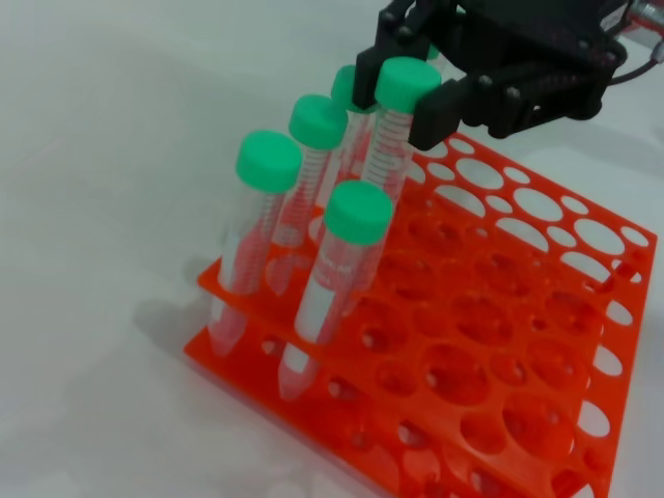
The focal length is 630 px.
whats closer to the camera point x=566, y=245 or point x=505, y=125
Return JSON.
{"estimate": "point x=505, y=125"}
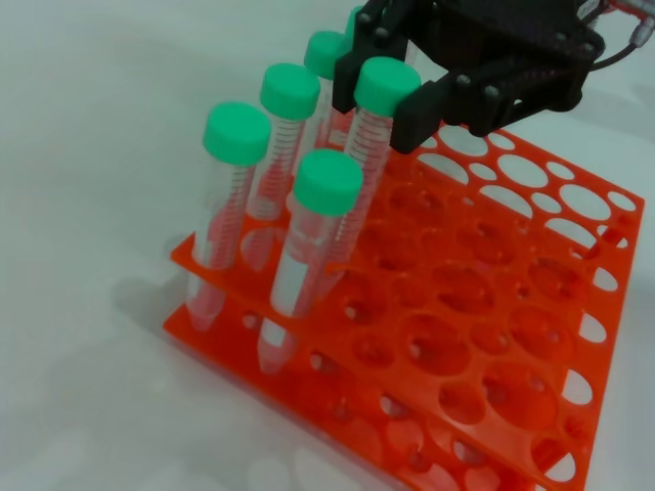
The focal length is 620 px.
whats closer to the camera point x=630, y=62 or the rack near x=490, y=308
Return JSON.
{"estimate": "rack near x=490, y=308"}
